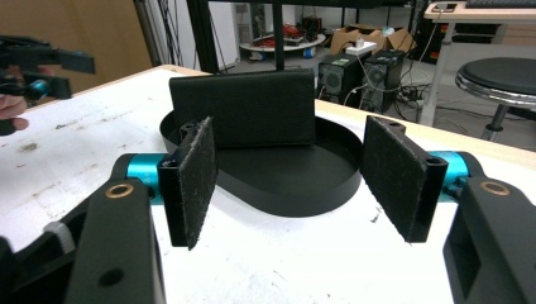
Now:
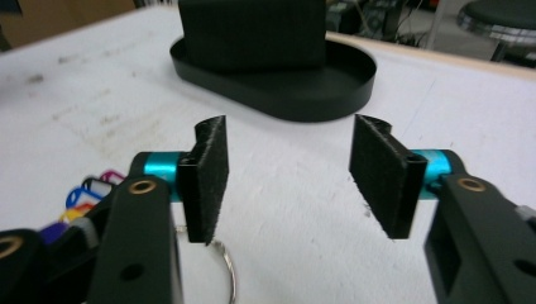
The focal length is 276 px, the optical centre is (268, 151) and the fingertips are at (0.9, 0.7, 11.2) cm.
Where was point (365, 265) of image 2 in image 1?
out of view
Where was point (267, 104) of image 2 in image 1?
[248, 194]
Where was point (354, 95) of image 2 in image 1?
[343, 186]
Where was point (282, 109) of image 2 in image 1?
[264, 202]
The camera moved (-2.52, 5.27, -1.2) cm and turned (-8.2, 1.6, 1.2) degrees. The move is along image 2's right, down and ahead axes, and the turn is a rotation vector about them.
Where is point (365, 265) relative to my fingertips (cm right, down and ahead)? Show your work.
Same point in image 1: out of view, so can't triangulate
Estimated depth ≈ 17.4 cm
Right of the camera = (x − centre x) × depth ÷ focal length = (365 − 268) × 17.4 ÷ 276 = 6.1 cm
Down from the camera = (y − centre y) × depth ÷ focal length = (265 − 151) × 17.4 ÷ 276 = 7.2 cm
Offset = (right, down, depth) − fingertips = (6.1, 7.2, 17.4) − (0.9, 0.7, 11.2) = (5.2, 6.5, 6.2) cm
Between the fingers? no
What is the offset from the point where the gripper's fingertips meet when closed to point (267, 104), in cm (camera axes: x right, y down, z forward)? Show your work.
Same point in image 1: (248, 194)
Lens distortion: small
Corrected for the turn = (248, 194) rotated by (8.2, -1.6, -1.2) degrees = (241, 155)
Shift in y = 155 − 104 = 51 px
Pixels from centre = 155 − 151 = 4 px
Depth = (focal length × move down − pixels from centre × move ahead) ÷ shift = (276 × 5.27 − 4 × (-1.2)) ÷ 51 = (1454.52 − (-4.8)) ÷ 51 = 1459.32 ÷ 51 = 28.6 cm
Right of the camera = (x − centre x) × depth ÷ focal length = (267 − 268) × 28.6 ÷ 276 = -0.1 cm
Down from the camera = (y − centre y) × depth ÷ focal length = (104 − 151) × 28.6 ÷ 276 = -4.9 cm
Offset = (right, down, depth) − fingertips = (-0.1, -4.9, 28.6) − (0.9, 0.7, 11.2) = (-1.0, -5.6, 17.4) cm
Between the fingers? no
